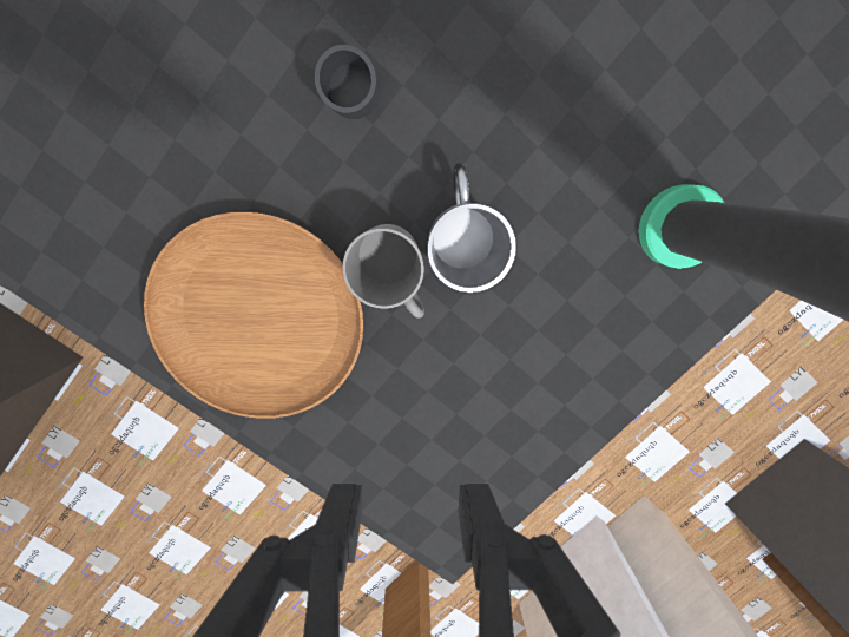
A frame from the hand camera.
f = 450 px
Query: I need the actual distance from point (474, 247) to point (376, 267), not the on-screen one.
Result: 112 mm
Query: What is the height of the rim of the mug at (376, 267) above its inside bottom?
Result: 81 mm
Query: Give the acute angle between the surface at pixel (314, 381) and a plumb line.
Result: 65 deg
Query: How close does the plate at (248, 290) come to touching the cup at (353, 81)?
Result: 118 mm
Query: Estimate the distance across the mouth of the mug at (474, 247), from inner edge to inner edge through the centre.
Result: 77 mm
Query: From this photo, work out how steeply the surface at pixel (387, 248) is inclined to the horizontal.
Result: 0 deg
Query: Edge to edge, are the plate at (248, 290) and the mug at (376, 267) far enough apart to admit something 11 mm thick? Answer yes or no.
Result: No
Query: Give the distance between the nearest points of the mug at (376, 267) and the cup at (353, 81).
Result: 107 mm
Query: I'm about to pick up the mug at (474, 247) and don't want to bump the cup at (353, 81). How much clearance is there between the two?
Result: 98 mm
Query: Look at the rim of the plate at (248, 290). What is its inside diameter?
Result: 233 mm
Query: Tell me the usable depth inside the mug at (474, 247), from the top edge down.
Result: 74 mm
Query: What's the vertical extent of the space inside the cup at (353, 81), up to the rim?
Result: 50 mm
